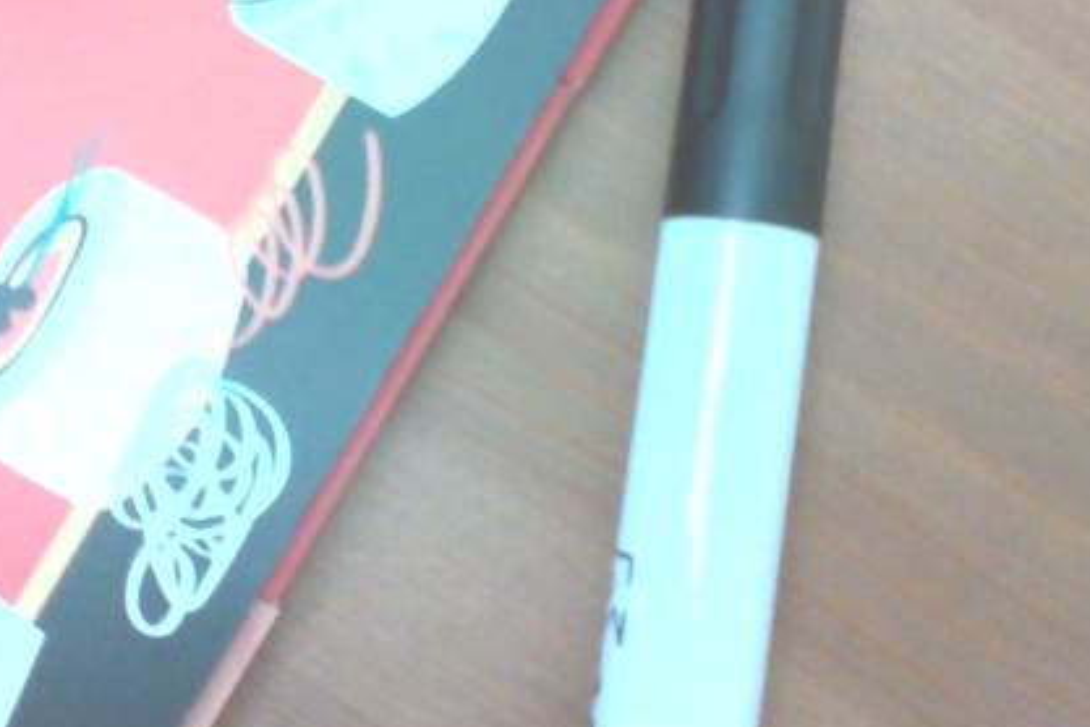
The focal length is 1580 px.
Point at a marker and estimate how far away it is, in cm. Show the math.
Pixel: (675, 717)
Edges: (646, 336), (804, 358)
Apparent size = sqrt((804 - 646)^2 + (358 - 336)^2) = 160 px
Real size ≈ 1.4 cm
Depth = focal length * real size / apparent size = 1580 * 1.4 / 160 = 13.8 cm
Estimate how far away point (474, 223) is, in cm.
14.6
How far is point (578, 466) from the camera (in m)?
0.154
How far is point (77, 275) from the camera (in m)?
0.143
